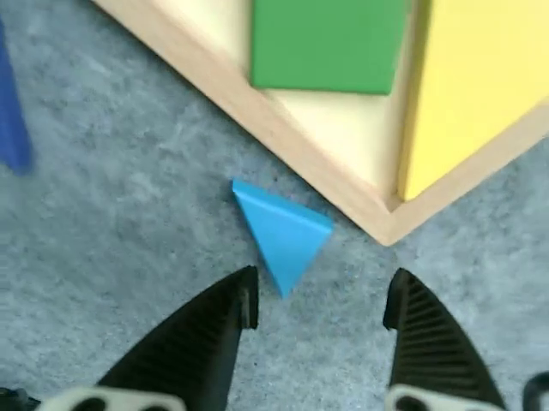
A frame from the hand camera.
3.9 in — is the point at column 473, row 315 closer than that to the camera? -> no
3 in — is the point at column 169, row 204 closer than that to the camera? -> no
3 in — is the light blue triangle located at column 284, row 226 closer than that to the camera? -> no
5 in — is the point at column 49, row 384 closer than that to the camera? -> no
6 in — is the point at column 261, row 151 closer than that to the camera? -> yes
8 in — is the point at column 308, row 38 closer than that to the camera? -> yes
